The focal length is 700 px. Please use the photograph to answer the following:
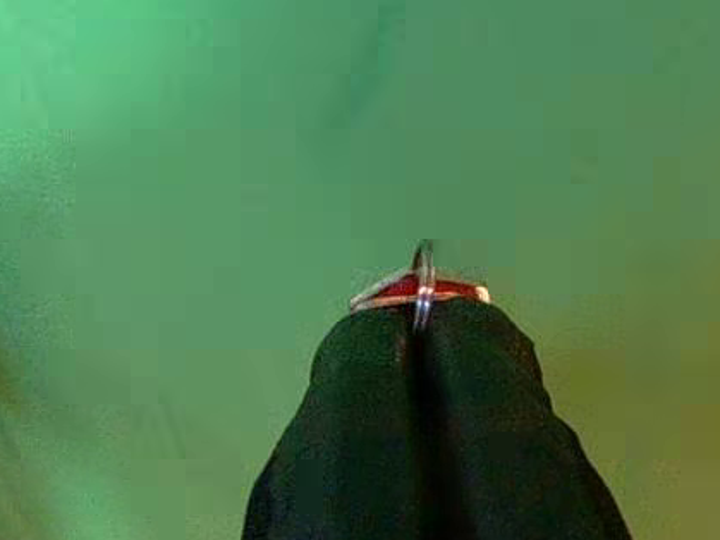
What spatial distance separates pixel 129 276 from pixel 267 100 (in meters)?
0.065

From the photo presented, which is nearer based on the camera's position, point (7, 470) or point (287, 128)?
point (287, 128)

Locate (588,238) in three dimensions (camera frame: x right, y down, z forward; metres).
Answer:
(0.030, -0.004, 0.093)

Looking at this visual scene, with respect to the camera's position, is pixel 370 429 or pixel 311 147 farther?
pixel 311 147

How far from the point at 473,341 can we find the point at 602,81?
0.035 metres

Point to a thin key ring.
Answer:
(421,291)

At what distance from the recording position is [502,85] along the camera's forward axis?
0.296 ft

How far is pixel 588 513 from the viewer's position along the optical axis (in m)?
0.063

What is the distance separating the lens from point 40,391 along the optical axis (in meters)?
0.211

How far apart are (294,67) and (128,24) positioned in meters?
0.033

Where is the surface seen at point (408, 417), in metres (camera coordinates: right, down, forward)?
(0.005, 0.015, 0.072)

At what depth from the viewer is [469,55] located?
0.090 meters

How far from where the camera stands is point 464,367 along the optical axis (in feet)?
0.266

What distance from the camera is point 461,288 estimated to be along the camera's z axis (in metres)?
0.105

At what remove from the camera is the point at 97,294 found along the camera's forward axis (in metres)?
0.166

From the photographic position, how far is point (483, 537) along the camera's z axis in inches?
2.40

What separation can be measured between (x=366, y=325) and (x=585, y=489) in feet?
0.119
